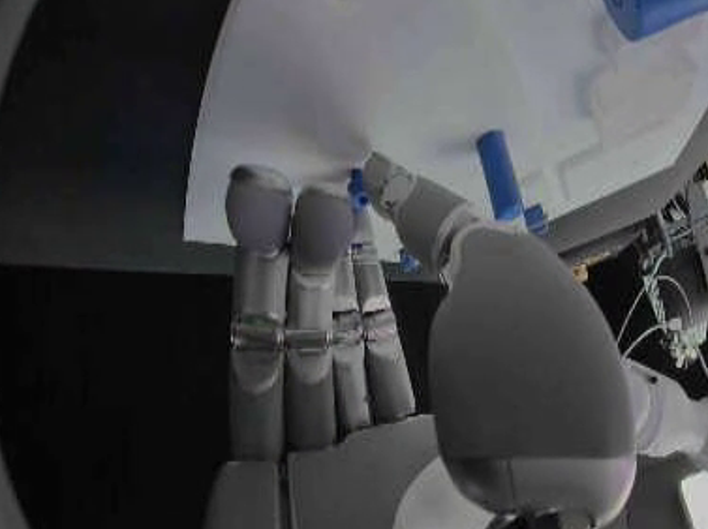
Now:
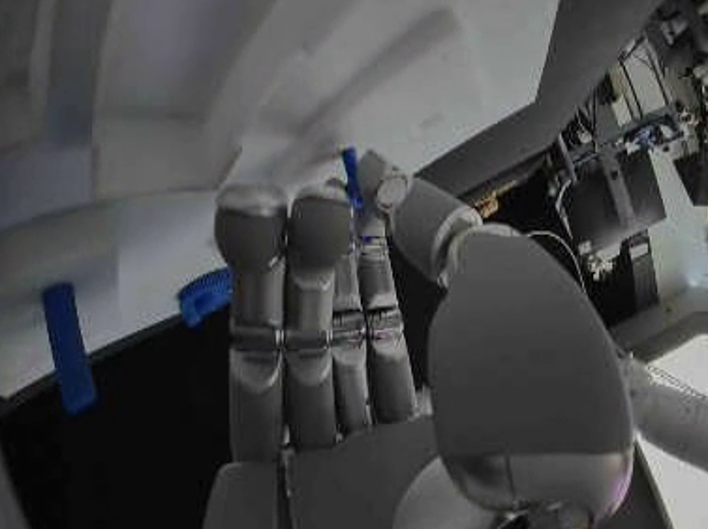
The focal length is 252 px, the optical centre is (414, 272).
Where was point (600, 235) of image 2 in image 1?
[690, 311]
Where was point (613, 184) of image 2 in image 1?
[705, 261]
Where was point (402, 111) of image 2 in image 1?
[632, 152]
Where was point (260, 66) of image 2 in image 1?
[625, 108]
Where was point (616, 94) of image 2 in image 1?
out of view
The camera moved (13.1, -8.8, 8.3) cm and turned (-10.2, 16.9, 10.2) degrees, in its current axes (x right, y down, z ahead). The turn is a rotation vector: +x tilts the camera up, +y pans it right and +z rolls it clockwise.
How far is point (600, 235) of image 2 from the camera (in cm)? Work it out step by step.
Same point in image 1: (690, 311)
Lens distortion: too large to triangulate
Depth ≈ 107.4 cm
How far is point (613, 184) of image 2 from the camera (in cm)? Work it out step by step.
Same point in image 1: (705, 261)
Lens distortion: too large to triangulate
Depth ≈ 96.6 cm
